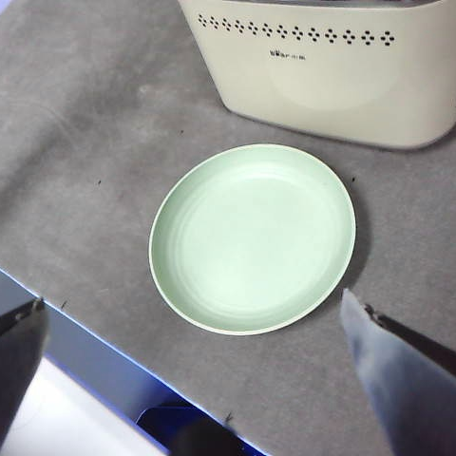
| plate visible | Yes |
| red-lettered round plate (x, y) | Not in this picture |
